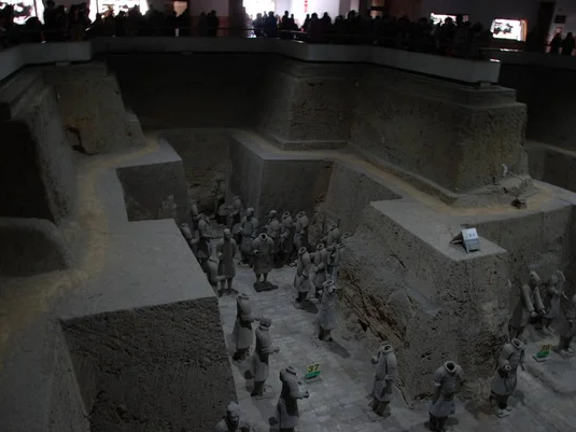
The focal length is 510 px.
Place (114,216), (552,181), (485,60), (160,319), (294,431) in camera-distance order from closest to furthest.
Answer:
1. (160,319)
2. (294,431)
3. (114,216)
4. (485,60)
5. (552,181)

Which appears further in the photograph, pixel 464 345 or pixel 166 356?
pixel 464 345

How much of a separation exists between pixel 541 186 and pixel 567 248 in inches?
45.1

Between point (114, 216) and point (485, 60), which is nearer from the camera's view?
point (114, 216)

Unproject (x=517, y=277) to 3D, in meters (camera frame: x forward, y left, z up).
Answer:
(7.39, -3.28, -0.88)

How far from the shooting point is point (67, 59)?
8528 millimetres

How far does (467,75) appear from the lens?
7.48 meters

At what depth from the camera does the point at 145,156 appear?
8.78 m

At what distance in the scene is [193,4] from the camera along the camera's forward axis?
12027mm

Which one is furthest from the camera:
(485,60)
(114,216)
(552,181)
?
(552,181)

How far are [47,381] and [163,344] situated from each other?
106cm

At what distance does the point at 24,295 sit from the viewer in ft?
14.5

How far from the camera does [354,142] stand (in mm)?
9952

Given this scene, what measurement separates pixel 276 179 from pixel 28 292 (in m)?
5.47

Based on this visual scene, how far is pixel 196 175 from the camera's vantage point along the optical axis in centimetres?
1100

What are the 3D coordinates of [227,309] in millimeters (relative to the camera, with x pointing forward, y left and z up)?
(7433, 871, -1353)

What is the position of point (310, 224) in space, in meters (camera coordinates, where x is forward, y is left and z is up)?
(9.81, -0.43, -0.16)

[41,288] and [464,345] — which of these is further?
[464,345]

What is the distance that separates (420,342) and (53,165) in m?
4.59

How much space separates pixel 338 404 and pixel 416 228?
7.66 ft

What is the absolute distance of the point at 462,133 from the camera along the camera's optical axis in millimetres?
7337

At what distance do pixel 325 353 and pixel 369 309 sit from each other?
838 mm

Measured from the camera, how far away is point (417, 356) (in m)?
5.94
